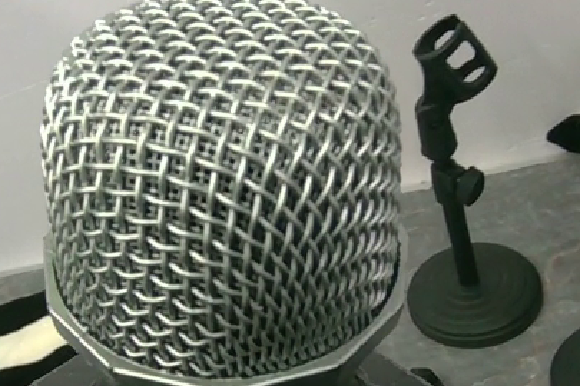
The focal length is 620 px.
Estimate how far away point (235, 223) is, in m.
0.07
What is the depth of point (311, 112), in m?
0.07
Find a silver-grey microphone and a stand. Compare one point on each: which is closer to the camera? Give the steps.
Silver-grey microphone: at (226, 242), depth: about 6.8 cm
Stand: at (476, 285), depth: about 52.8 cm
Comparison: 6.8 < 52.8
Closer: silver-grey microphone
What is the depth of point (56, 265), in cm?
8.3
